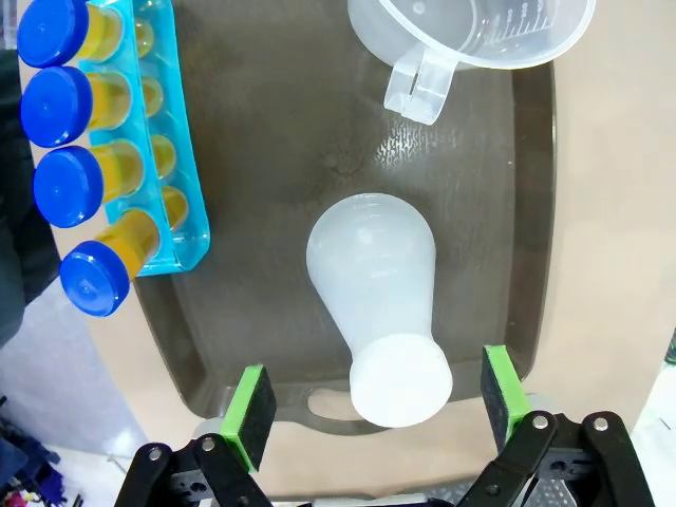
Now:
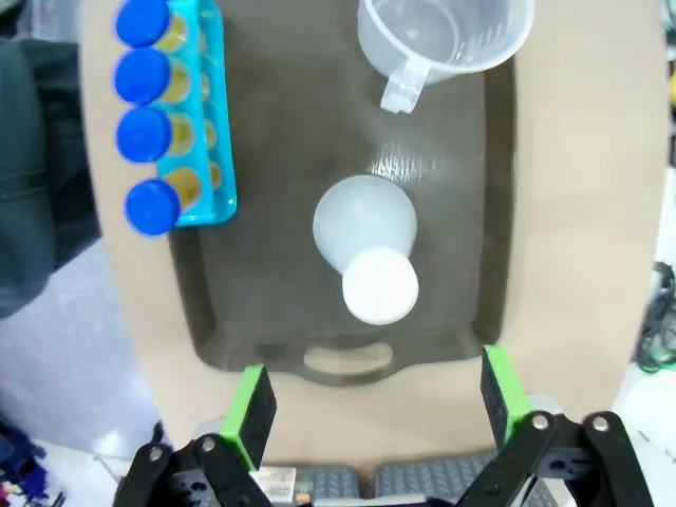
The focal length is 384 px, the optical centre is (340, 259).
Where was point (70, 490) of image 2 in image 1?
[87, 492]
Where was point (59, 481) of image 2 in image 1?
[75, 484]
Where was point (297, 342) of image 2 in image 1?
[299, 385]
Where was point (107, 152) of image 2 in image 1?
hidden
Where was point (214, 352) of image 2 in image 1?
[206, 402]
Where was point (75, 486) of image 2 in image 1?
[91, 488]
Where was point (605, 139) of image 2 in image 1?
[647, 131]
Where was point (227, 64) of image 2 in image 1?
[183, 63]
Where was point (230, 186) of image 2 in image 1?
[201, 217]
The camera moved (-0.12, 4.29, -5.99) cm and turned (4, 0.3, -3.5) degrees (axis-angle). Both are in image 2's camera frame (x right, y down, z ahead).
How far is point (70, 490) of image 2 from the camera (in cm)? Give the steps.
In image 1: (87, 492)
Lens distortion: too large to triangulate
Depth by eye ~ 190.5 cm
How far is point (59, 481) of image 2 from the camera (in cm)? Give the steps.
In image 1: (75, 484)
Lens distortion: too large to triangulate
Depth by eye ~ 188.3 cm
